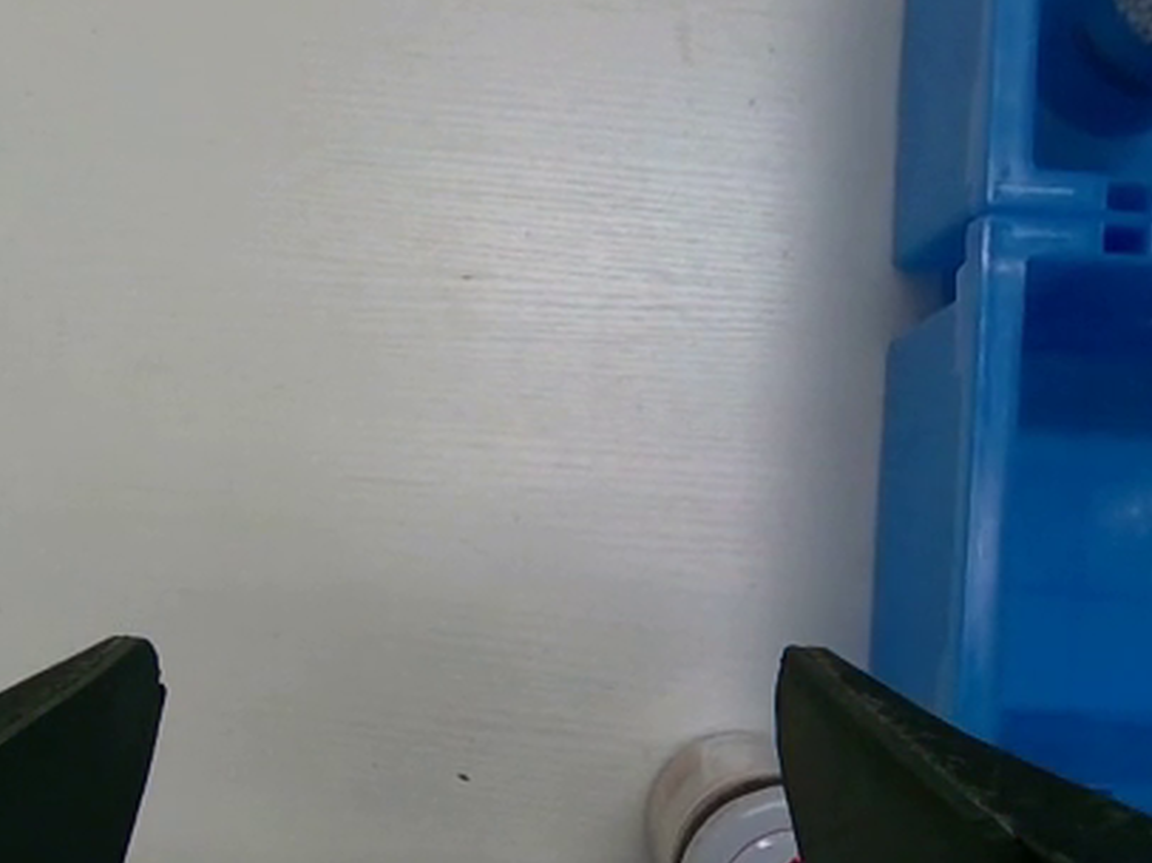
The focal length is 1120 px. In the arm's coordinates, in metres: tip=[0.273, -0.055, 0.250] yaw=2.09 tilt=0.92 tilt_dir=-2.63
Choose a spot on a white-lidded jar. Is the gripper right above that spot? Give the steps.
White-lidded jar: pixel (722, 824)
Spot straight below the gripper: (484, 613)
Offset right in the image ≈ 0.065 m
Offset up in the image ≈ -0.054 m
Image right, in the arm's axes = (cos(yaw), sin(yaw)) = (cos(2.09), sin(2.09)) = (-0.496, 0.868)
Image up, in the arm's axes = (-sin(yaw), cos(yaw)) = (-0.868, -0.496)
Move = offset right · image right + offset up · image up = 0.065 · (-0.496, 0.868) + (-0.054) · (-0.868, -0.496) = (0.015, 0.083) m
Target = tip + move = (0.273, -0.055) + (0.015, 0.083) = (0.288, 0.028) m
Distance to move = √(0.015² + 0.083²) = 0.084 m
Lined up (within 0.02 m)? 0.084 ≥ 0.02, so no
